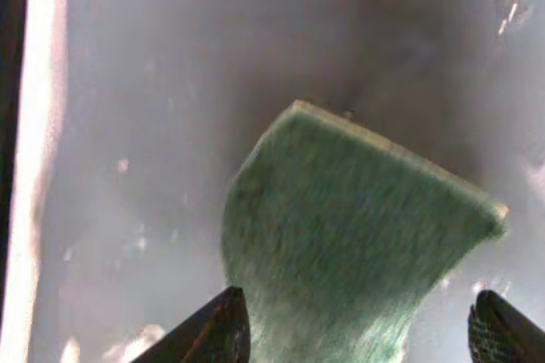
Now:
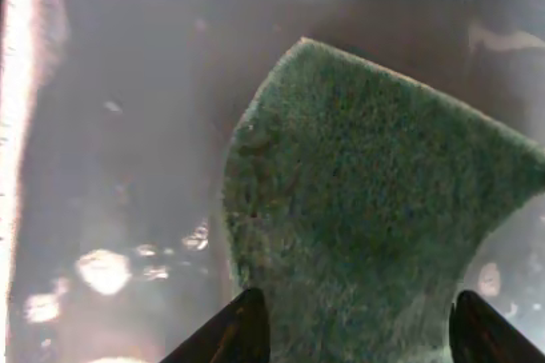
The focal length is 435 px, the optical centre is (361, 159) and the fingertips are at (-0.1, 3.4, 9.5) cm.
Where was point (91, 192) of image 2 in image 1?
[101, 209]
